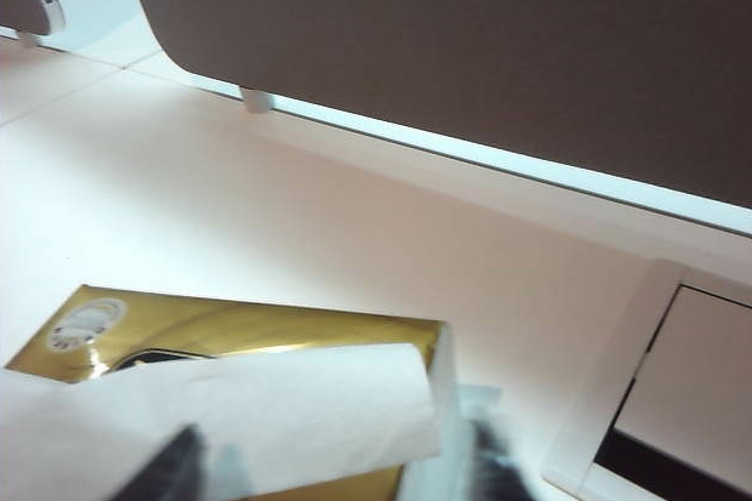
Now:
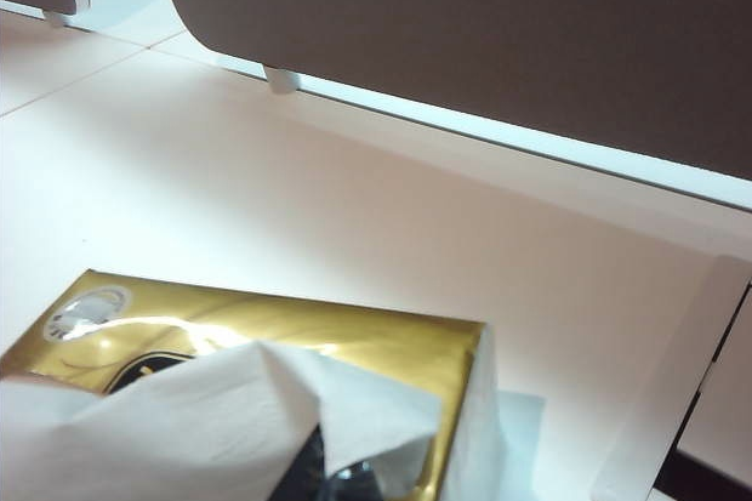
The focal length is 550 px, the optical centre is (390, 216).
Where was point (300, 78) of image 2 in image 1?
[274, 98]
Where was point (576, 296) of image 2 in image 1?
[530, 298]
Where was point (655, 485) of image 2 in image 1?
[595, 461]
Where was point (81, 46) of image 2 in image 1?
[56, 66]
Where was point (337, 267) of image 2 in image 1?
[314, 277]
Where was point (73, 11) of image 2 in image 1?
[47, 31]
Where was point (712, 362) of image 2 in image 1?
[646, 352]
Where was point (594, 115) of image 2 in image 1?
[544, 135]
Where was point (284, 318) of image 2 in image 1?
[267, 322]
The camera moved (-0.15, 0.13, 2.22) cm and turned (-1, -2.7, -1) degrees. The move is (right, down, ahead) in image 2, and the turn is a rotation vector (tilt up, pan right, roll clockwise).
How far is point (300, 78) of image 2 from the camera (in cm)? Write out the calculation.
Match in image 1: (274, 98)
Lens distortion: small
Without the rotation = (274, 98) rotated by (1, 2.7, 1) degrees = (303, 87)
Parallax in y = 87 - 78 = 9 px, too small to triangulate
Depth ≈ 41.0 cm
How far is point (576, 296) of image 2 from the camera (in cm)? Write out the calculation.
Match in image 1: (530, 298)
Lens distortion: small
Without the rotation = (530, 298) rotated by (1, 2.7, 1) degrees = (556, 292)
Parallax in x = 556 - 576 = -20 px
Pixels from centre = 556 - 390 = 166 px
Depth = (focal length × move right - pixels from centre × move ahead) / parallax = (550 × (-0.15) - 166 × 2.22) / (-20) = (-82.5 - 368.52) / (-20) = -451.02 / (-20) = 22.6 cm
